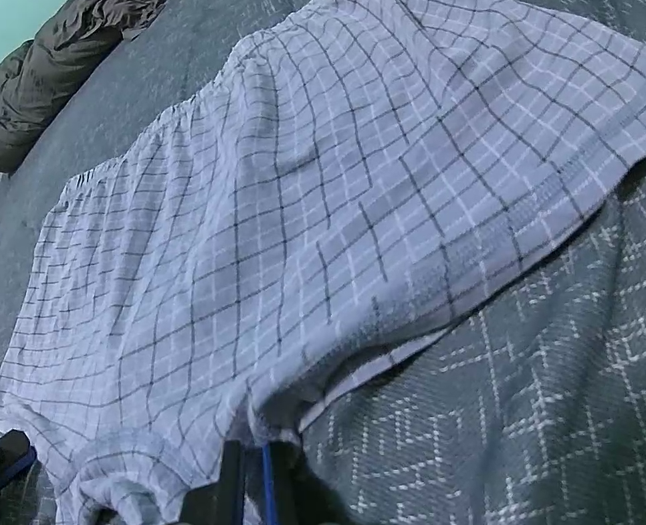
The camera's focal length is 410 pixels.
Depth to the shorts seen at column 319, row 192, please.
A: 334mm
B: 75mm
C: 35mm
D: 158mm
D

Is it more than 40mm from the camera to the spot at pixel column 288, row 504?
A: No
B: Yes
B

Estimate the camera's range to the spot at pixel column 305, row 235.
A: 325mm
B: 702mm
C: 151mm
C

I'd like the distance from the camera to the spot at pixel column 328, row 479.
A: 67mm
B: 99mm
B

